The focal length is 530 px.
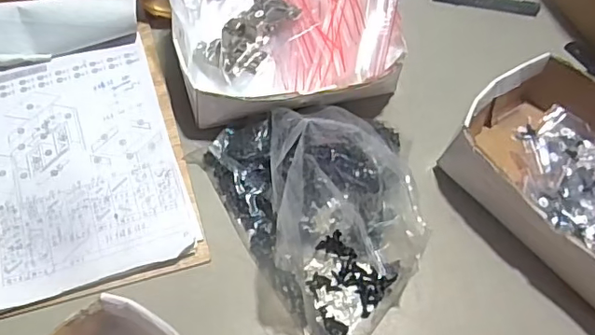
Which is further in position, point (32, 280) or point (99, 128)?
point (99, 128)

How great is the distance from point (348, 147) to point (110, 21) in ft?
1.041

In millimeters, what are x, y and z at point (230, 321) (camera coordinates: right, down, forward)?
(-60, 137, 480)

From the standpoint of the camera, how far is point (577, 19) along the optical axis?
71.2 centimetres

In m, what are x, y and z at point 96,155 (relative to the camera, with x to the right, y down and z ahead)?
(-0.208, -0.012, 0.536)

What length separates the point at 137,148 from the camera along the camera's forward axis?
545 millimetres

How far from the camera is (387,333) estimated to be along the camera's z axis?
49.1 centimetres

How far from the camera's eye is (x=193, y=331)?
1.541 feet

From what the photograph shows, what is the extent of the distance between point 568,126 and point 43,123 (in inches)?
22.28

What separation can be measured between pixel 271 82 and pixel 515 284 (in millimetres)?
312

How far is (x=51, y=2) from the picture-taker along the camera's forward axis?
1.879ft

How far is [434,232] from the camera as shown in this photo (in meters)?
0.537

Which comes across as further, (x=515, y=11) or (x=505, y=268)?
(x=515, y=11)

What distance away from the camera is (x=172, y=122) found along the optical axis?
1.857 feet

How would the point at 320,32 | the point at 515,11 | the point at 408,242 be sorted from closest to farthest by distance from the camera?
the point at 408,242 → the point at 320,32 → the point at 515,11

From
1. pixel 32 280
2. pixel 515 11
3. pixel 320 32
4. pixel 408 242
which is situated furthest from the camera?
pixel 515 11

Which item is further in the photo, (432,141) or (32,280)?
(432,141)

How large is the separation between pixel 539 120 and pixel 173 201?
410 mm

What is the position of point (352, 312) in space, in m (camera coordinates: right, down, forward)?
(0.049, 0.130, 0.495)

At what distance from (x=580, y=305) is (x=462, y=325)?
11.0 cm

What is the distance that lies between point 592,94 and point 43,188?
0.573m

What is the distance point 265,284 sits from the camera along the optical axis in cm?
49.9

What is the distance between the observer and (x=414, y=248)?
0.528 metres
